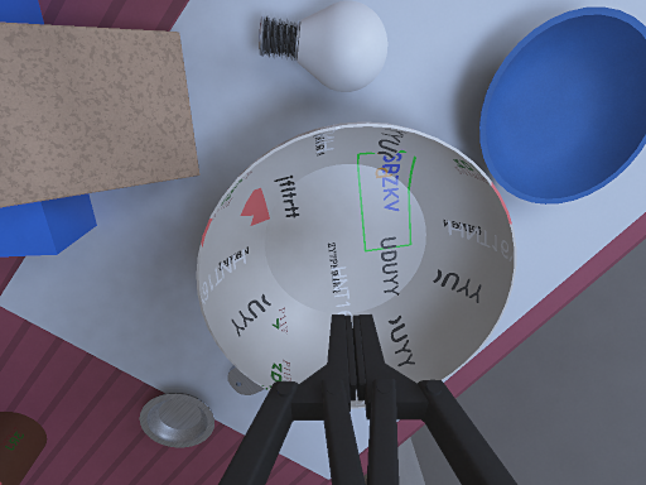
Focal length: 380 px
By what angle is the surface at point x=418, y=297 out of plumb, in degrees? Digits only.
46
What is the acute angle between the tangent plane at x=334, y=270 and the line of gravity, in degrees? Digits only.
90
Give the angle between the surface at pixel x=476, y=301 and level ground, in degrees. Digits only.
76
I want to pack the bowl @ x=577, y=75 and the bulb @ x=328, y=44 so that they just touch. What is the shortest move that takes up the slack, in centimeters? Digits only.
5.0
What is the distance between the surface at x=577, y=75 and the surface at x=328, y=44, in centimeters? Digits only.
13.5
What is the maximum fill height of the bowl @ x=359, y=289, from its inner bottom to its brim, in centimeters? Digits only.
5.2
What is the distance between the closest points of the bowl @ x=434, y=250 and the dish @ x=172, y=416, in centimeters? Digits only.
8.1
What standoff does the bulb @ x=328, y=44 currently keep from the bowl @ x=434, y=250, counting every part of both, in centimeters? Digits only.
1.7
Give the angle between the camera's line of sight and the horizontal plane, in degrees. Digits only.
67
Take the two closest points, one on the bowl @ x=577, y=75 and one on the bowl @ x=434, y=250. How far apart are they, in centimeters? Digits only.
1.6
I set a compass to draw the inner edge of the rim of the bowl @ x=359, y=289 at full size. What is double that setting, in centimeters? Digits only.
14.7
